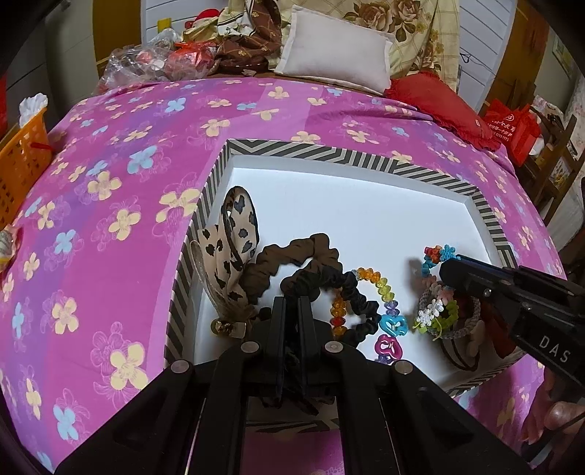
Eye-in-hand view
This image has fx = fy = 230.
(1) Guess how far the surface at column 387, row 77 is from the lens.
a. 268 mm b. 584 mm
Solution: b. 584 mm
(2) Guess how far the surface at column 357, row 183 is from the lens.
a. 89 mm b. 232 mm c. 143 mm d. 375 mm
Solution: b. 232 mm
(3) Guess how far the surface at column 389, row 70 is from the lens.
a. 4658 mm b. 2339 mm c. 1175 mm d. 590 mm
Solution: d. 590 mm
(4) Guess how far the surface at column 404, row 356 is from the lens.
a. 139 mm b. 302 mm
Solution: a. 139 mm
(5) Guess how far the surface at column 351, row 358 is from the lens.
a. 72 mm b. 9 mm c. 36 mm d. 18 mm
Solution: a. 72 mm
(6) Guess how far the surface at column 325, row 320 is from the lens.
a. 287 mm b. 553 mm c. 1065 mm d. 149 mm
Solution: d. 149 mm
